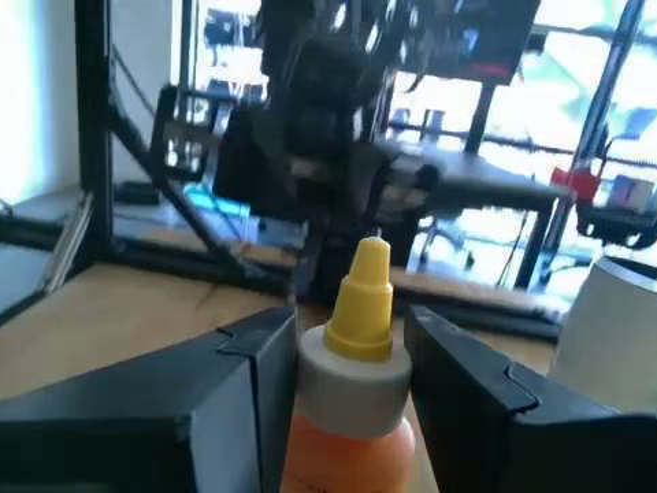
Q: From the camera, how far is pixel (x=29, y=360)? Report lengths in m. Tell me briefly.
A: Pixel (x=29, y=360) lies at roughly 0.440 metres from the camera.
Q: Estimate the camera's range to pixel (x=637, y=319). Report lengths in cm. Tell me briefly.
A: Pixel (x=637, y=319) is at a depth of 37.6 centimetres.
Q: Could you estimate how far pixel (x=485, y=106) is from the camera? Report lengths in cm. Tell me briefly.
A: Pixel (x=485, y=106) is at a depth of 152.2 centimetres.
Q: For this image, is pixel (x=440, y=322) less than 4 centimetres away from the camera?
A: no
